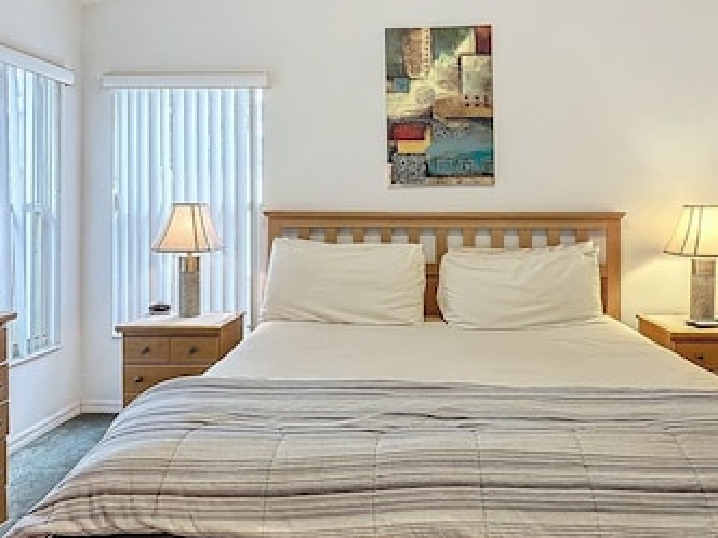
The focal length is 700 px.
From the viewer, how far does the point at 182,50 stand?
3.79 metres

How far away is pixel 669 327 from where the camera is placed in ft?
10.5

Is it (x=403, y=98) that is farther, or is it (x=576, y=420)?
(x=403, y=98)

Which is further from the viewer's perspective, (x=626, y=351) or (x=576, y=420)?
(x=626, y=351)

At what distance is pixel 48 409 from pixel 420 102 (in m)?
2.49

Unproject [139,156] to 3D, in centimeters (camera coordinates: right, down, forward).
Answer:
(-121, -63, 390)

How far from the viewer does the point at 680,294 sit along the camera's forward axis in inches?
142

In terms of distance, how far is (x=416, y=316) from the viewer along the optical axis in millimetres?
3309

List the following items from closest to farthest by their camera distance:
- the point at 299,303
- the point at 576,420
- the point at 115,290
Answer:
the point at 576,420
the point at 299,303
the point at 115,290

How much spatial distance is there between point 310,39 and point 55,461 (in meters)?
2.40

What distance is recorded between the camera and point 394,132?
3.66 metres

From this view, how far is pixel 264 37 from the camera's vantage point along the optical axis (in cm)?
372

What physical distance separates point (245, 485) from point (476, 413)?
57 centimetres

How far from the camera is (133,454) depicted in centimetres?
155

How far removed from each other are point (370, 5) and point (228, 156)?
3.69 ft

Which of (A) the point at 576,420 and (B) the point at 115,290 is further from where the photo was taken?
(B) the point at 115,290

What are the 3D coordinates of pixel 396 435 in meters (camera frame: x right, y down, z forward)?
(0.09, 0.37, 1.61)

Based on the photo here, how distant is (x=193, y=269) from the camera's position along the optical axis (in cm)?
358

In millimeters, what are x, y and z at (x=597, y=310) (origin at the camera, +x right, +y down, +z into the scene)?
(1117, 183, 3242)

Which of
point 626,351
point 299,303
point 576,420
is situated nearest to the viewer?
point 576,420

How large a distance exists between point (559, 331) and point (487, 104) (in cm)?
128

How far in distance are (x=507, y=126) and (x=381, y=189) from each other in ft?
2.43

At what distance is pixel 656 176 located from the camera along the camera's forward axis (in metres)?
3.54
